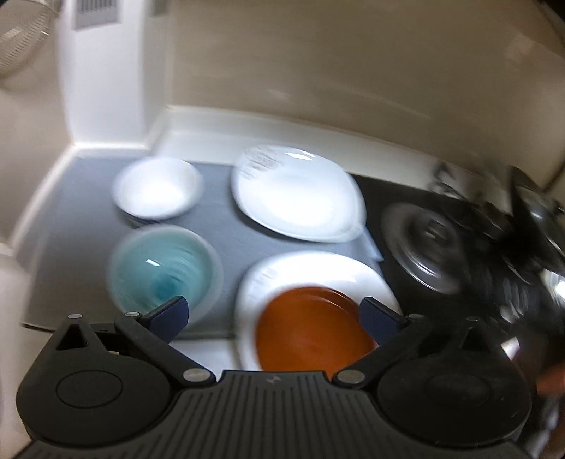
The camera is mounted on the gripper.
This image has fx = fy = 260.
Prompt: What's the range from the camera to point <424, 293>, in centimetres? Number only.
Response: 37.2

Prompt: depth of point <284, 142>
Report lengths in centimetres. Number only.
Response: 55.3

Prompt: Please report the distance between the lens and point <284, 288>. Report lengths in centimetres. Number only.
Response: 30.7

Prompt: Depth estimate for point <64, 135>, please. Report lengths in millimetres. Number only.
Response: 308

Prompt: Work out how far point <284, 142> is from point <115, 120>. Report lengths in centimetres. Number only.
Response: 34.9

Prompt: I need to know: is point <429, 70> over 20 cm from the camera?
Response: yes

